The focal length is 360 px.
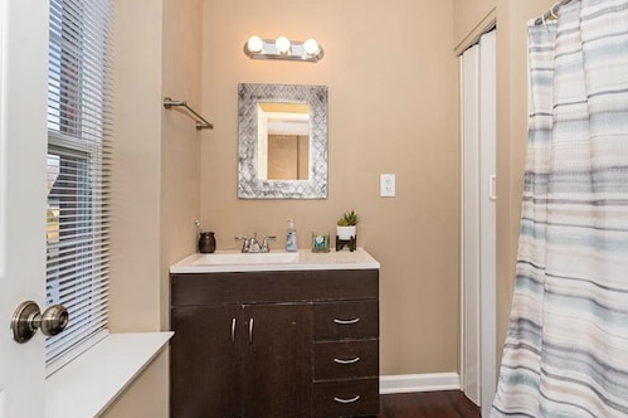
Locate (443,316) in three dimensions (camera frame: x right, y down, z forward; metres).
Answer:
(0.87, 0.71, 2.31)

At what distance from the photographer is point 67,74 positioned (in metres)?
1.32

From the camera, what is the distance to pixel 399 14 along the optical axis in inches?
89.3

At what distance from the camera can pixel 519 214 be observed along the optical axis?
1623 millimetres

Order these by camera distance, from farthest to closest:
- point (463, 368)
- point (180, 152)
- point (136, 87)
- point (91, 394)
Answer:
point (463, 368) → point (180, 152) → point (136, 87) → point (91, 394)

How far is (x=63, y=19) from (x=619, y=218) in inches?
76.9

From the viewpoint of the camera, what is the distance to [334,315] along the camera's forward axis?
179 centimetres

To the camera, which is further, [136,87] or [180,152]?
[180,152]

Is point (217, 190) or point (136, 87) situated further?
point (217, 190)

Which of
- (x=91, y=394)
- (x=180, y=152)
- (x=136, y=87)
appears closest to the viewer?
(x=91, y=394)

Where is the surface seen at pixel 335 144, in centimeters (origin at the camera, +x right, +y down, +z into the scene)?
(15, -42, 228)

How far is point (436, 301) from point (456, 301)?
0.14 metres

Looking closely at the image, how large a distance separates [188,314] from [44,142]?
1.15 meters

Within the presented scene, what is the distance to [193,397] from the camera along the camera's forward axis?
1758 millimetres

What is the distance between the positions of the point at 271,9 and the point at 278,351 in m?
2.01

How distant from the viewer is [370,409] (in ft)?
5.88

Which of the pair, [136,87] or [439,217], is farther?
[439,217]

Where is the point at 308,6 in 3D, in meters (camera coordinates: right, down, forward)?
(-0.02, -1.29, 2.25)

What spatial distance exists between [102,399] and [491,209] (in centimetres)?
191

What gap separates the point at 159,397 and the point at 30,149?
1.33 metres

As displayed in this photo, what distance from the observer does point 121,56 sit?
1.58m

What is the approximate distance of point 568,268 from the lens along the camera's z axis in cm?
121

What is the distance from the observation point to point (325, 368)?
1.78 metres
